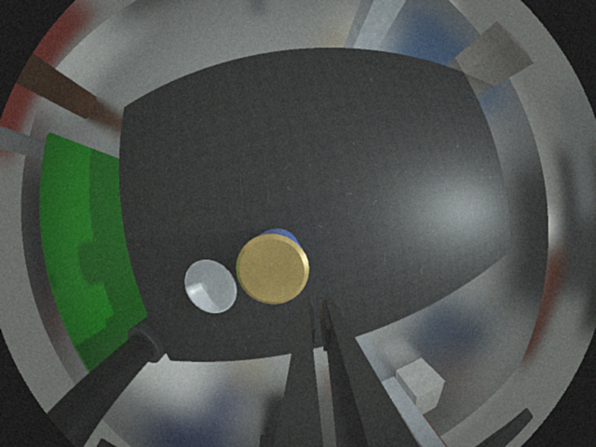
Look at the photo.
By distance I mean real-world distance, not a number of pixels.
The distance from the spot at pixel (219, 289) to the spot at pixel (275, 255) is 17 centimeters.
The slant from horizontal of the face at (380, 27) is 90°.
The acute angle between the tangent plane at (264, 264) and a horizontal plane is 0°.
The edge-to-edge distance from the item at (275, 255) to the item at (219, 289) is 4 centimeters.
